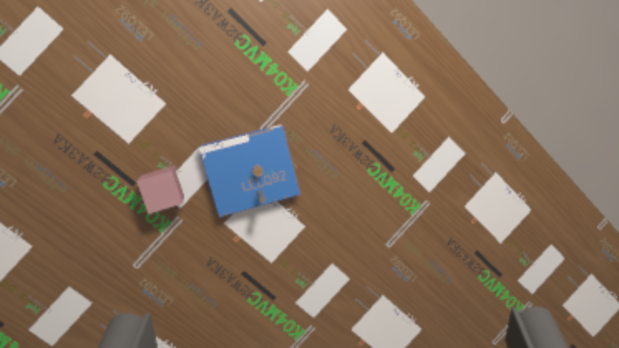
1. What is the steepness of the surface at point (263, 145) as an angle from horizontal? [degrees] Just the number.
0
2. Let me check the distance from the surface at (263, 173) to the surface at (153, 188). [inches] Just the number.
3.5
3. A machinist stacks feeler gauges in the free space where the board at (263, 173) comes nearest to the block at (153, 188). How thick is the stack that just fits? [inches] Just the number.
0.9
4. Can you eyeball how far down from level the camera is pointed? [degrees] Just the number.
76
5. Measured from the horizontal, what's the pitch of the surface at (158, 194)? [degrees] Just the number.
0
